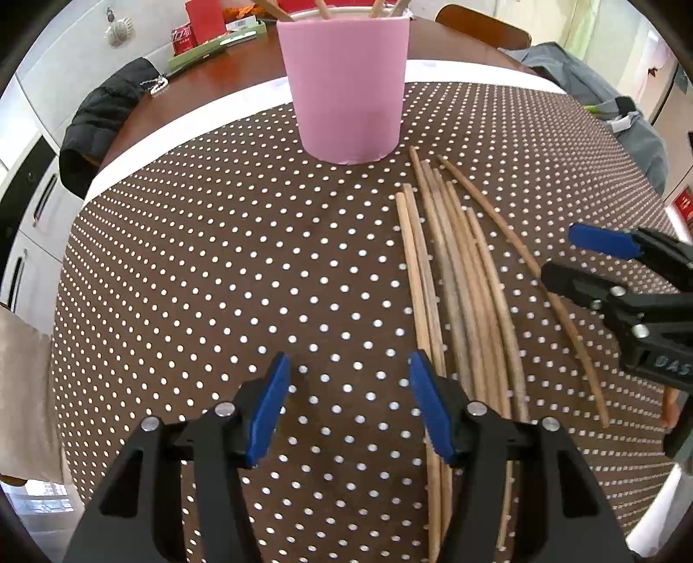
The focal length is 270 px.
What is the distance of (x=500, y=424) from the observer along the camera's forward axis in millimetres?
65

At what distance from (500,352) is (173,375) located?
19.2 cm

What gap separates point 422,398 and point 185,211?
0.208 m

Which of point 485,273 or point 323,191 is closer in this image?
point 485,273

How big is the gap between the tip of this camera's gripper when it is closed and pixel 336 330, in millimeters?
17

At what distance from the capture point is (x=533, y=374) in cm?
12.3

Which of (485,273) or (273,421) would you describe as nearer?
(273,421)

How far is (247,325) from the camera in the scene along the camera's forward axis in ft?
0.462

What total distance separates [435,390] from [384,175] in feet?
0.492

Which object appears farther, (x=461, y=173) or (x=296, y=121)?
(x=296, y=121)

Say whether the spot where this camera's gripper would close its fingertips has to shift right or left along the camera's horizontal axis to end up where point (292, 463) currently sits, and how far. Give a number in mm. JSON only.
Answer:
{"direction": "left", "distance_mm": 29}

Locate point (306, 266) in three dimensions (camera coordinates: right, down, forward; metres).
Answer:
(-0.025, -0.013, 0.153)

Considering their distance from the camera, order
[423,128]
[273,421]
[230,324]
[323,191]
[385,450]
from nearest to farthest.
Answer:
[273,421] → [385,450] → [230,324] → [323,191] → [423,128]

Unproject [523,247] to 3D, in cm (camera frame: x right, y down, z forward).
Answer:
(12.0, -2.8, 15.2)

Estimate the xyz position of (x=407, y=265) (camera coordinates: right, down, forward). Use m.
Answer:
(0.034, -0.013, 0.150)

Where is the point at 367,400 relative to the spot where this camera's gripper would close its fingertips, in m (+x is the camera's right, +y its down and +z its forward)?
(0.009, 0.021, -0.006)

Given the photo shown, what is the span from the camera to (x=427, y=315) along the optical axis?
0.139 meters

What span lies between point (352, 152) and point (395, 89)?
0.057 meters

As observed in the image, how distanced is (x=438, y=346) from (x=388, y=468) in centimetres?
6.9

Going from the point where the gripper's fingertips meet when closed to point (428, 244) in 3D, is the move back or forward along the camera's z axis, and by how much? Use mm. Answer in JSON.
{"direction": "forward", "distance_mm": 27}

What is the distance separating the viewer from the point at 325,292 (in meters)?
0.147

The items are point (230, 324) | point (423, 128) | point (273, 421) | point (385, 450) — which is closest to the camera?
point (273, 421)

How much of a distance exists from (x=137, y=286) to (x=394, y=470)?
0.209 m

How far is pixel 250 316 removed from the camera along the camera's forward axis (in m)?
0.143

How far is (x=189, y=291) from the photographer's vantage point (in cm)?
15.0

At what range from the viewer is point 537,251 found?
6.06 inches

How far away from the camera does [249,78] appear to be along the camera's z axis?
0.276m
